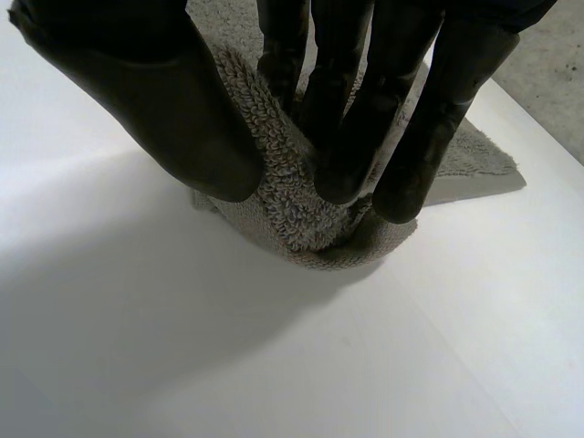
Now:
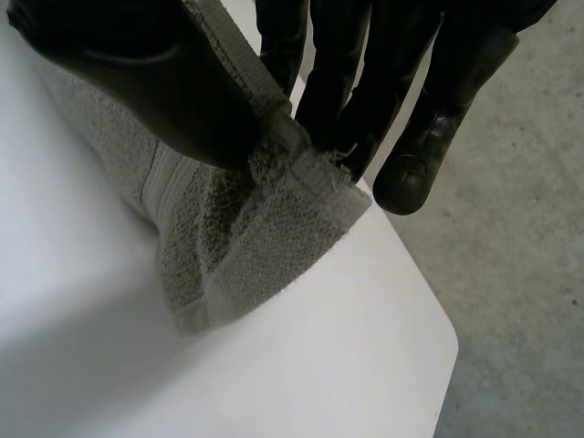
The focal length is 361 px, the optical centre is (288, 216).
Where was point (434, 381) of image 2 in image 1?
out of view
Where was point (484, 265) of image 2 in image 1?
out of view
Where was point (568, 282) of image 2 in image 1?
out of view
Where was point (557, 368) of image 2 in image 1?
out of view
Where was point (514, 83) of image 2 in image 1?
out of view
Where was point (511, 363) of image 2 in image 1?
out of view
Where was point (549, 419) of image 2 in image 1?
out of view
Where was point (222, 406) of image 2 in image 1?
out of view
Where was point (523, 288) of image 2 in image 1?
out of view
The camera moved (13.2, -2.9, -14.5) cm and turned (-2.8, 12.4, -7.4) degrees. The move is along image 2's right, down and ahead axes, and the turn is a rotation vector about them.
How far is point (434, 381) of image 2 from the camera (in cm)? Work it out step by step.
Match in image 1: out of view, so can't triangulate
Depth by eye ≈ 57.8 cm
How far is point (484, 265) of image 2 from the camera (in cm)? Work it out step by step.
Match in image 1: out of view, so can't triangulate
Depth by eye ≈ 67.2 cm
